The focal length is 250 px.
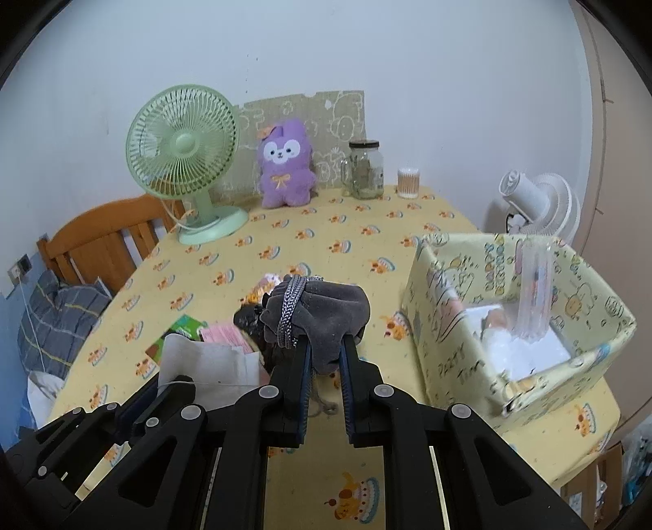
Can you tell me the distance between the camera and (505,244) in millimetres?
201

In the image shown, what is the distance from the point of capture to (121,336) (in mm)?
272

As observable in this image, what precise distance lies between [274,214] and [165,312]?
0.333 metres

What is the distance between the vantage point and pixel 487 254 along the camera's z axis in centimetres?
20.6

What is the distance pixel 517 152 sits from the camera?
1.915 ft

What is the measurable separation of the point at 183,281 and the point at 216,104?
0.319m

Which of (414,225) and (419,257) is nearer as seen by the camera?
(419,257)

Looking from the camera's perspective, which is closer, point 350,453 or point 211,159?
point 350,453

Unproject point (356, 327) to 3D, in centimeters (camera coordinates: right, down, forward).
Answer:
(1.6, 2.4, 12.3)

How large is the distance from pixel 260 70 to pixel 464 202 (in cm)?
73.0

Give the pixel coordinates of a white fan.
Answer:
(538,208)

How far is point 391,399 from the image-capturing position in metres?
0.073

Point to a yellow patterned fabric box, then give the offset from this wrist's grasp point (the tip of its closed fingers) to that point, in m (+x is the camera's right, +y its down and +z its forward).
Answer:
(514, 325), offset (0.206, 0.014, 0.084)

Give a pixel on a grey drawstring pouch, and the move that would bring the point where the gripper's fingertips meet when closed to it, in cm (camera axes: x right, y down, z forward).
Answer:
[321,310], offset (-0.2, -2.2, -0.8)

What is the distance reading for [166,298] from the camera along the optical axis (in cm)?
33.6

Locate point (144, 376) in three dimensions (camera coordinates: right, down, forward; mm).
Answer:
(-206, 112, 218)

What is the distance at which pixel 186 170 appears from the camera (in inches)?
14.23

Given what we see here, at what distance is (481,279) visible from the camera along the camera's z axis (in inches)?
8.67

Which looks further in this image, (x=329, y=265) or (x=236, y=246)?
(x=236, y=246)

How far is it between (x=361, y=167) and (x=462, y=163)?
1.193 feet
